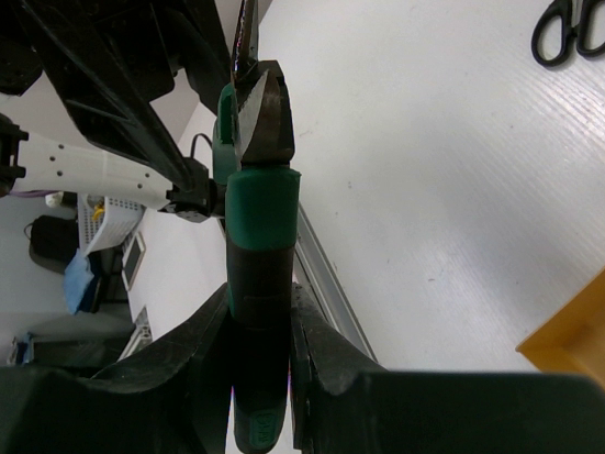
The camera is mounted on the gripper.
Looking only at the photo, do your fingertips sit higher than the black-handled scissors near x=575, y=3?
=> no
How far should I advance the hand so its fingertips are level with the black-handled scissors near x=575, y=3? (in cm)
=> 29.0cm
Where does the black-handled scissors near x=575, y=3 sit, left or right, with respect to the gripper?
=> right
